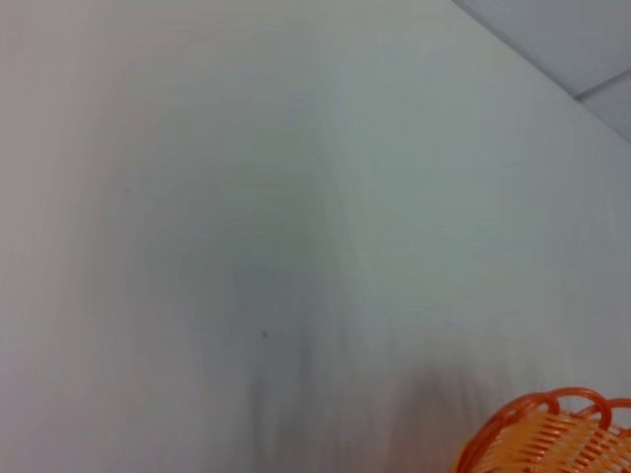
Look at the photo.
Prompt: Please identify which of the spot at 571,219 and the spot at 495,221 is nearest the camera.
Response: The spot at 495,221

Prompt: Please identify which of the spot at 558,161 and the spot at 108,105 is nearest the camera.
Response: The spot at 108,105

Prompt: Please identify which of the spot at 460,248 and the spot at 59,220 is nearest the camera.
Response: The spot at 59,220

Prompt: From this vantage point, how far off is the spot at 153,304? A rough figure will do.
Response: 18 centimeters

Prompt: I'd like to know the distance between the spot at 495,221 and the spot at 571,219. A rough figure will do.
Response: 10 centimeters

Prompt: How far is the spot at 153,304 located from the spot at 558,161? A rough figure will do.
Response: 35 centimeters

